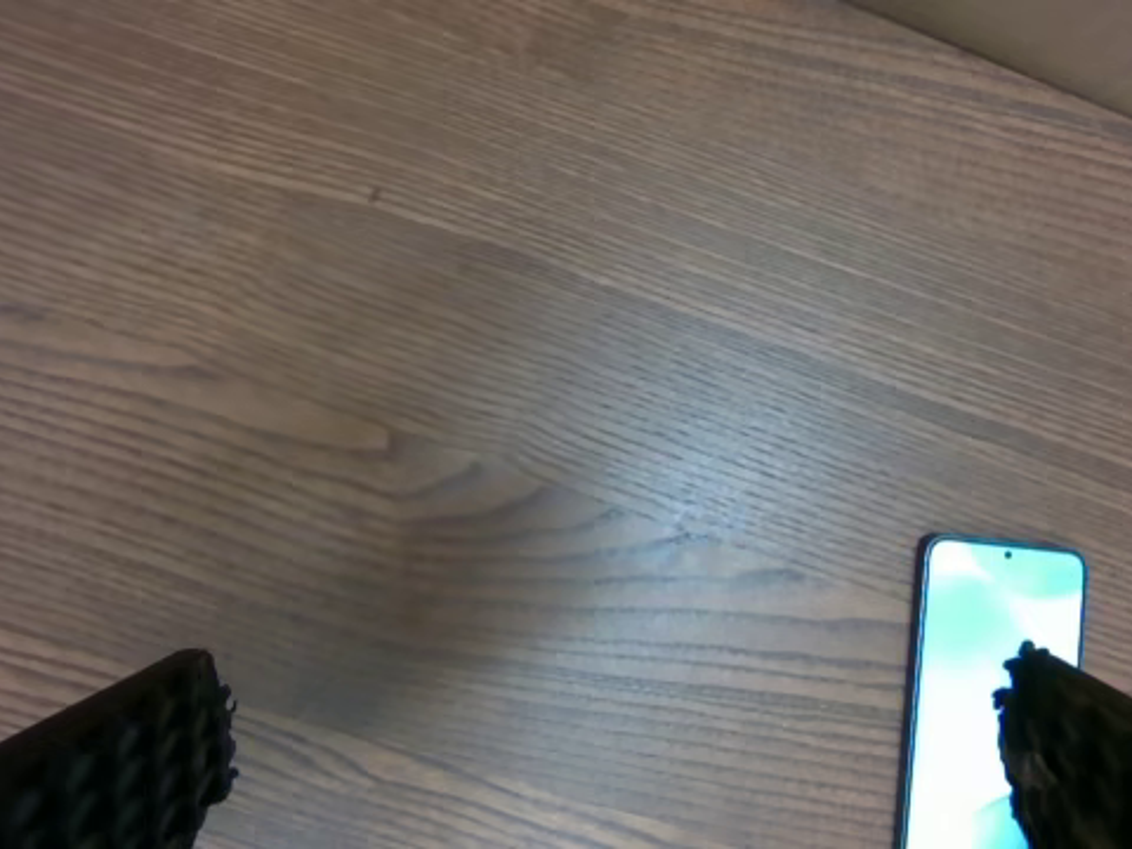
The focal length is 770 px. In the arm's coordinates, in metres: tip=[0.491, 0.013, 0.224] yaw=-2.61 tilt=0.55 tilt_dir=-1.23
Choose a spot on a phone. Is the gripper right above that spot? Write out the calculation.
Phone: pixel (1001, 590)
Where the gripper would land: (526, 551)
Error right in the image ≈ 0.206 m
Error up in the image ≈ -0.014 m
Image right, in the arm's axes = (cos(yaw), sin(yaw)) = (cos(-2.61), sin(-2.61)) = (-0.862, -0.507)
Image up, in the arm's axes = (-sin(yaw), cos(yaw)) = (0.507, -0.862)
Move = error right × image right + error up × image up = 0.206 × (-0.862, -0.507) + (-0.014) × (0.507, -0.862) = (-0.185, -0.092) m
New position = tip + move = (0.491, 0.013) + (-0.185, -0.092) = (0.306, -0.079) m
Length of the move = √((-0.185)² + (-0.092)²) = 0.207 m
Lined up (within 0.02 m)? 0.207 ≥ 0.02, so no
